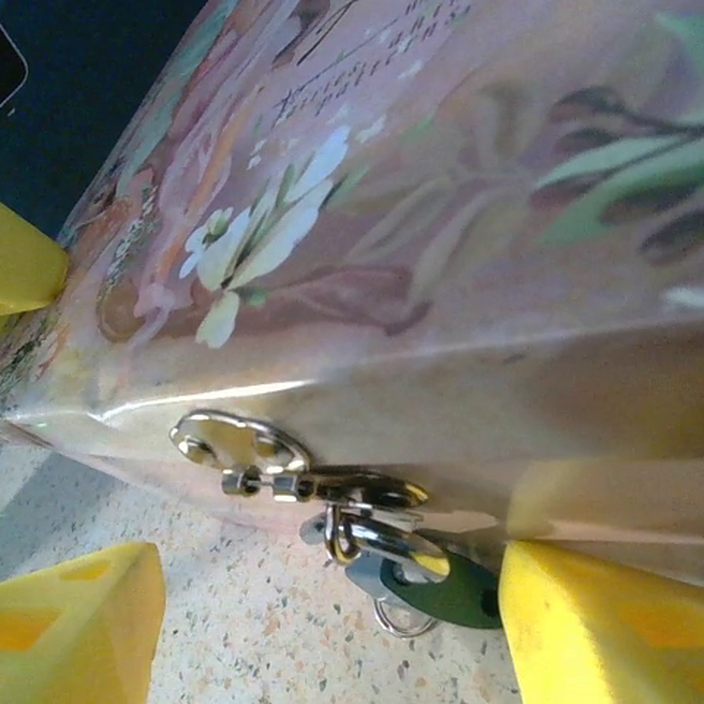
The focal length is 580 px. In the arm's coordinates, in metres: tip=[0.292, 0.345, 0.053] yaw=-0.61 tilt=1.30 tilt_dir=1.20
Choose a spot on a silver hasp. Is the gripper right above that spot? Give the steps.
Silver hasp: pixel (235, 440)
Spot straight below the gripper: (394, 601)
Error right in the image ≈ 0.015 m, ignoring height (the point only appears left of the landing spot because of the viewpoint)
Error up in the image ≈ 0.002 m
Image right, in the arm's axes = (cos(yaw), sin(yaw)) = (cos(-0.61), sin(-0.61)) = (0.820, -0.573)
Image up, in the arm's axes = (-sin(yaw), cos(yaw)) = (0.573, 0.820)
Move = error right × image right + error up × image up = 0.015 × (0.820, -0.573) + 0.002 × (0.573, 0.820) = (0.013, -0.007) m
Goal = tip + move = (0.292, 0.345) + (0.013, -0.007) = (0.305, 0.338) m
Length of the move = √(0.013² + (-0.007)²) = 0.015 m
Lined up (within 0.02 m)? 0.015 < 0.02, so yes
